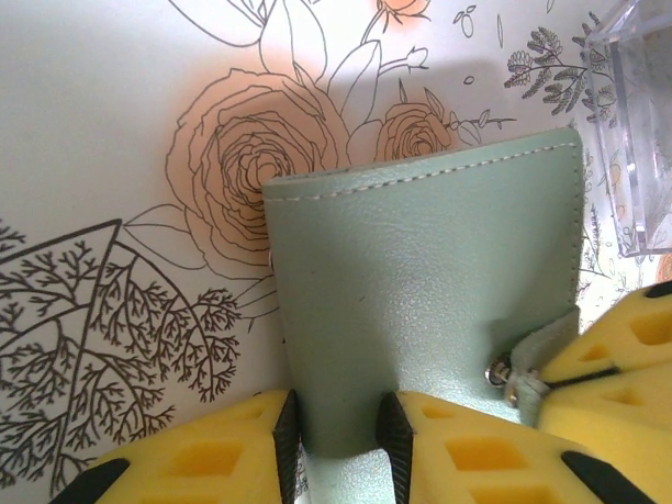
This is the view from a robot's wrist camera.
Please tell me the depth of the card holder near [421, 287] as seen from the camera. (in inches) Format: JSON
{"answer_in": 3.3}
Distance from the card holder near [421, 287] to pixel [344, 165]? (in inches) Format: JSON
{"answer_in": 1.3}
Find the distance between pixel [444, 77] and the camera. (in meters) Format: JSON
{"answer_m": 0.110}
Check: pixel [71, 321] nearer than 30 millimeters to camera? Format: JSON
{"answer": false}
